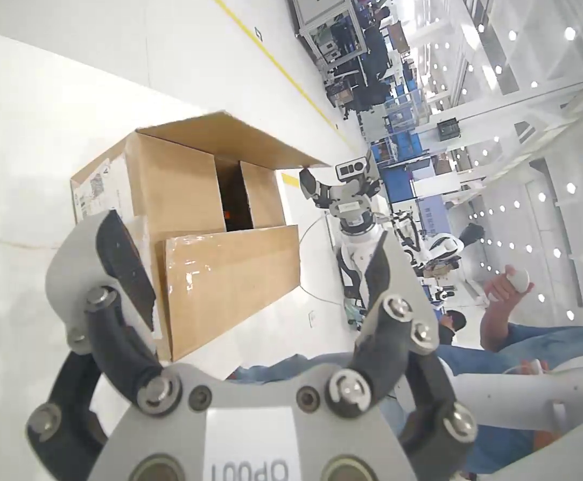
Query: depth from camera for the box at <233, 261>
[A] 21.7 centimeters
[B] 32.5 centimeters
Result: [B] 32.5 centimeters
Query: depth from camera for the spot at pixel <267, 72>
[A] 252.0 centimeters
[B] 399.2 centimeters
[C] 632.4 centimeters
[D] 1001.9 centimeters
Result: [A] 252.0 centimeters
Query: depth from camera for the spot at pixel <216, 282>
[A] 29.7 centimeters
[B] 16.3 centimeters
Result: [A] 29.7 centimeters
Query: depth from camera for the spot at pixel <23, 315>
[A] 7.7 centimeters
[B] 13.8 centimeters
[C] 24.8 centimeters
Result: [C] 24.8 centimeters
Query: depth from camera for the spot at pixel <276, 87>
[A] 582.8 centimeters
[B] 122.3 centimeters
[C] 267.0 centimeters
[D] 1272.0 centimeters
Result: [C] 267.0 centimeters
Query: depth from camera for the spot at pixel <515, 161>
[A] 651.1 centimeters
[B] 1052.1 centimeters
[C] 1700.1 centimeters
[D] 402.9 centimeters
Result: [A] 651.1 centimeters
